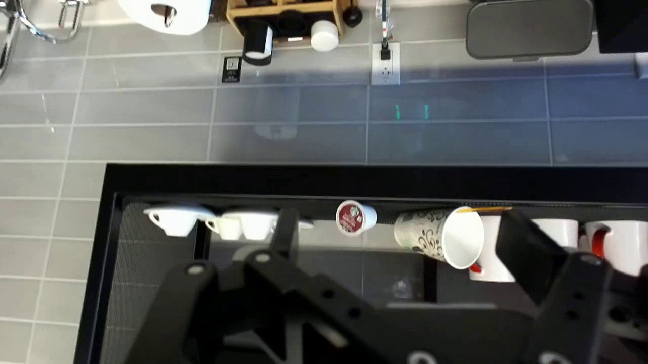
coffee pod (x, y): (356,218)
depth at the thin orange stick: 51.3 cm.
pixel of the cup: (438,235)
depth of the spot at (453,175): 50.2 cm.
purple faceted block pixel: No purple faceted block in view.
